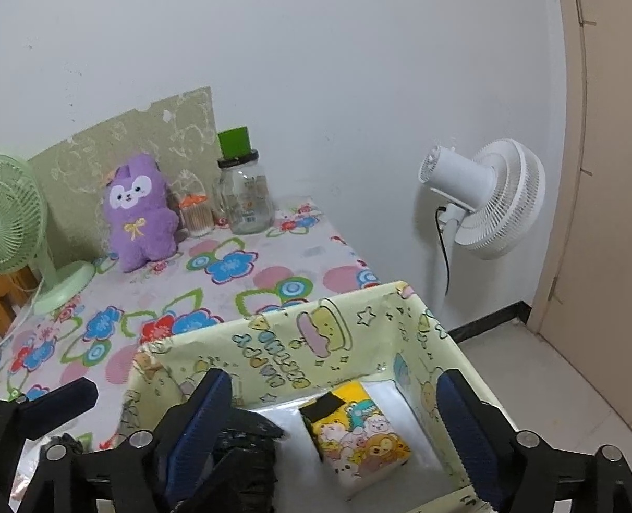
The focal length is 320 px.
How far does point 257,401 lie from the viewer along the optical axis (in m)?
0.224

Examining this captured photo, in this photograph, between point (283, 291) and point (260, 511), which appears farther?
point (283, 291)

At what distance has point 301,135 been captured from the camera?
2.126ft

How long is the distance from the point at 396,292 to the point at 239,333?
10.9cm

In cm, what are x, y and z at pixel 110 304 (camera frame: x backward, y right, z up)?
(-43.3, -32.9, -6.8)

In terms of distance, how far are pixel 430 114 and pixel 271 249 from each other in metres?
0.524

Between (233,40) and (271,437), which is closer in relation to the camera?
(271,437)

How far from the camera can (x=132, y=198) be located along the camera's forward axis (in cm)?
50.9

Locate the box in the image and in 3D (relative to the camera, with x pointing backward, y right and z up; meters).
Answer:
(279, 344), at (-0.210, -0.025, -0.059)

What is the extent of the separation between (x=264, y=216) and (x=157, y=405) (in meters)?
0.417

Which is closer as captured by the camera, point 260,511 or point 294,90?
point 260,511

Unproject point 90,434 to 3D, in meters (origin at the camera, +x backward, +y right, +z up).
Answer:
(-0.228, -0.232, -0.170)

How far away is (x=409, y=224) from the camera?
0.822 metres

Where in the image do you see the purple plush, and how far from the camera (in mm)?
(141,211), 507 mm

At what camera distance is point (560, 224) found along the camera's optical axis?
89.5 cm

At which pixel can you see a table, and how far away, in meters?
[253,292], 0.402 meters

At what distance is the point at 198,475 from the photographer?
71 millimetres

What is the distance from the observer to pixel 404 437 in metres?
0.200

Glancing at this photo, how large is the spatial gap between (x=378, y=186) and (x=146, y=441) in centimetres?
74.2

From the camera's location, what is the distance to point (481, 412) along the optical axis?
7.5 centimetres
